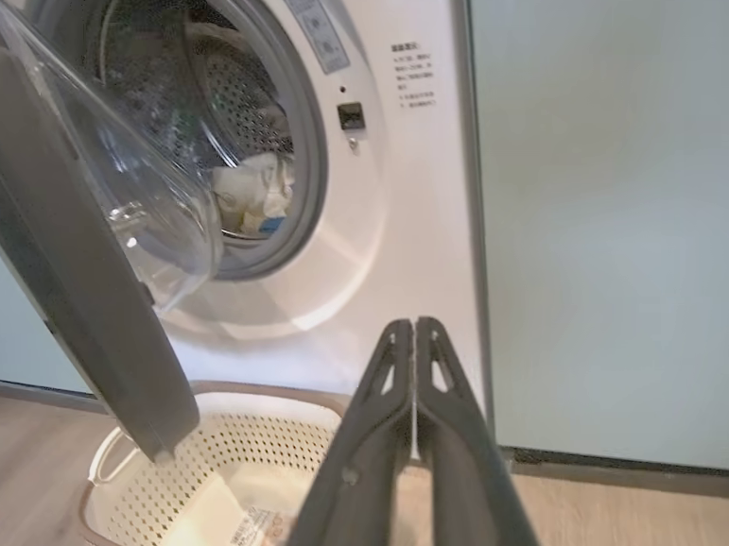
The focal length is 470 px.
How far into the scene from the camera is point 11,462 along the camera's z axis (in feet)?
2.86

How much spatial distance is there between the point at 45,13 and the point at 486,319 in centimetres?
51.4

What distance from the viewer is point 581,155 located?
34.3 cm

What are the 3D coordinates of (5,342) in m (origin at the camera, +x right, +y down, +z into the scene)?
(-0.603, 0.117, 0.829)

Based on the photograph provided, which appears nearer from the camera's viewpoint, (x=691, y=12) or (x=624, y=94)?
(x=691, y=12)

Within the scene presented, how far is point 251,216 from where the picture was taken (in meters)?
0.70

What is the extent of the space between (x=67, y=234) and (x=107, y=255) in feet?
0.07

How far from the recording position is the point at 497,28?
31.7cm

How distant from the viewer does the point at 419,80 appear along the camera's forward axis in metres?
0.35

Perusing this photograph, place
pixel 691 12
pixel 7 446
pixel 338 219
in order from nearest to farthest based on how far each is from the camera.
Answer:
1. pixel 691 12
2. pixel 338 219
3. pixel 7 446

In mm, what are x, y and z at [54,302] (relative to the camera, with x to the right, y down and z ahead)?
(-135, 13, 215)

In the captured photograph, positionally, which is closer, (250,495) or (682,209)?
(682,209)

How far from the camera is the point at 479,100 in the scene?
13.64 inches

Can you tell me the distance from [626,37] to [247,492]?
69.7 centimetres

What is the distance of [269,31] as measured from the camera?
0.39 meters

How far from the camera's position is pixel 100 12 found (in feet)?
1.63

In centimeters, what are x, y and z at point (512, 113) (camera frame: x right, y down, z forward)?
(11.3, -12.3, 34.4)

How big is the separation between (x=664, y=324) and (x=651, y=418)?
0.421 feet

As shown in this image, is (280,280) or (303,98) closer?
(303,98)

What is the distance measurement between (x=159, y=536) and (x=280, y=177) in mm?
502

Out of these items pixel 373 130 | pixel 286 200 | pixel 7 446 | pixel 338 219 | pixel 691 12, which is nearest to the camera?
pixel 691 12

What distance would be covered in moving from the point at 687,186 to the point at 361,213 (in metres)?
0.28

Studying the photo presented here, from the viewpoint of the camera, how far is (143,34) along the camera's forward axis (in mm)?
674
